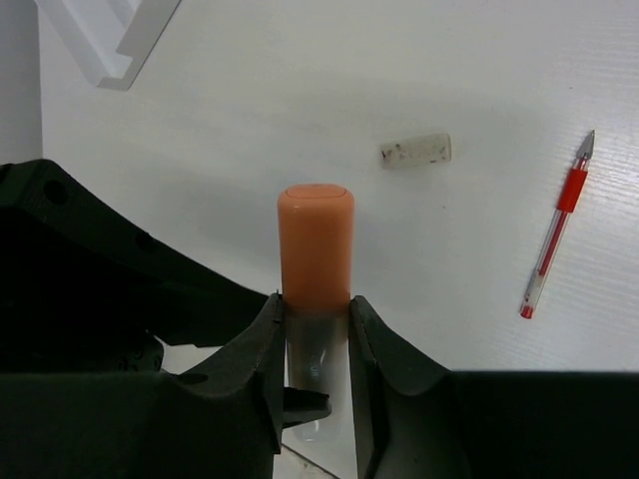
Is the beige eraser at (431, 149) small enough across to fit a 1.8 inches opening? Return a boolean. Answer: true
Length of the beige eraser at (431, 149) (longest side)? No need to be exact. Answer: roughly 2 inches
distance from the red pen at (575, 180) to the beige eraser at (431, 149)? No need to be exact. Answer: roughly 4 inches
